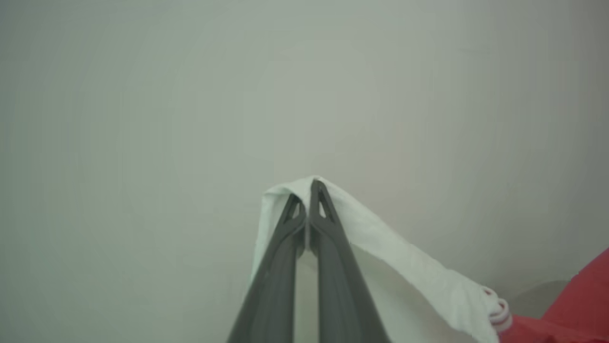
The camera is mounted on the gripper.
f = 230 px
- the surface at 239,17 / the surface at 277,43 distance: 6.3 cm
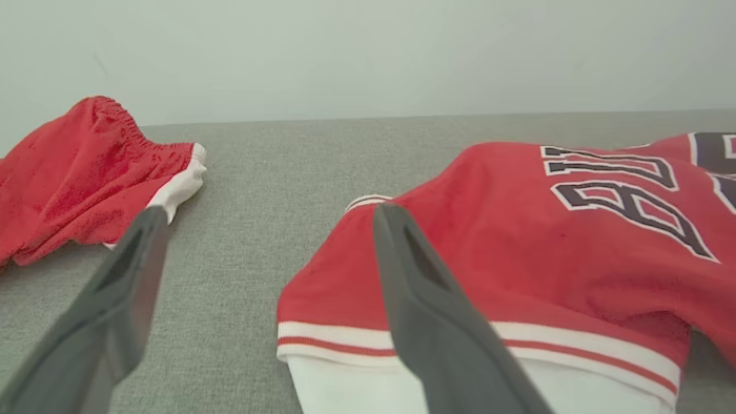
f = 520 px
- the surface at 222,194 / the surface at 653,389 distance: 26.7 cm
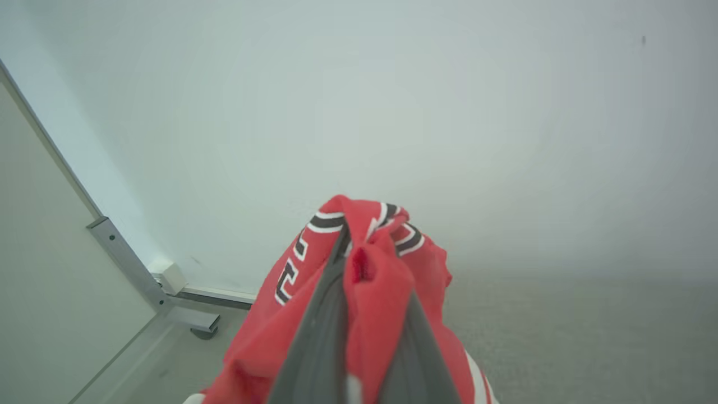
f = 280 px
- the surface at 86,244 / the surface at 338,124 distance: 61.1 cm
